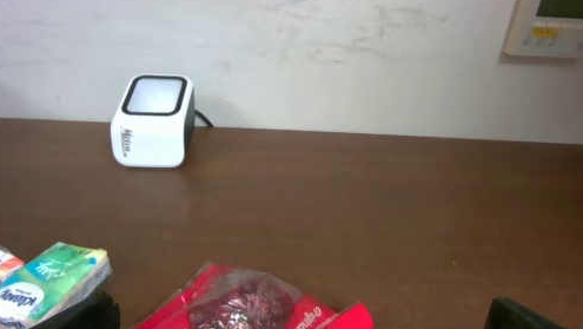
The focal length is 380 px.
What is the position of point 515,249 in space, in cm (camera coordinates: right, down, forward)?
(23.2, 8.8, 38.5)

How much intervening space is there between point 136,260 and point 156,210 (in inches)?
3.10

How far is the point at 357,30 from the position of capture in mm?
557

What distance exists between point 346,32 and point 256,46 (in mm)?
135

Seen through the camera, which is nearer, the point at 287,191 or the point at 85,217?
the point at 85,217

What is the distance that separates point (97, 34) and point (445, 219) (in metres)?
0.54

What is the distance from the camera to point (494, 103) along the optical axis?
60.4 centimetres

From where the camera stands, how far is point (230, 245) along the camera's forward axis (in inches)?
14.64

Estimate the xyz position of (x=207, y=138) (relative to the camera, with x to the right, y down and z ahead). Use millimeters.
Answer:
(-128, -39, 592)

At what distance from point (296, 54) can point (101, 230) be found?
1.177 feet

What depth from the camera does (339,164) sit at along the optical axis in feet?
1.76

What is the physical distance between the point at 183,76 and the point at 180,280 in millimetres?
324

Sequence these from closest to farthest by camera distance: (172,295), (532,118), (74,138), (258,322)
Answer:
(258,322) < (172,295) < (74,138) < (532,118)

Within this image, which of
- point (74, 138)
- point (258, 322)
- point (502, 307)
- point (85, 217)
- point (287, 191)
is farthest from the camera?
point (74, 138)

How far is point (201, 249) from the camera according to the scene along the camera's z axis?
36.7 cm

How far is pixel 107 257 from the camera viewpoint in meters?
0.32

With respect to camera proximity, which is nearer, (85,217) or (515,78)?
(85,217)

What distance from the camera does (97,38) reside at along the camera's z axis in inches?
22.45

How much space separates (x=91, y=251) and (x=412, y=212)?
1.078 feet

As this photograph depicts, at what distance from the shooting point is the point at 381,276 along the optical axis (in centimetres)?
34.4

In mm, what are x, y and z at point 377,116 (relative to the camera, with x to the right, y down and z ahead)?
(140, -78, 620)

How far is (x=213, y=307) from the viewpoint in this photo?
0.27 metres

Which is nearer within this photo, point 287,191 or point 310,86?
point 287,191
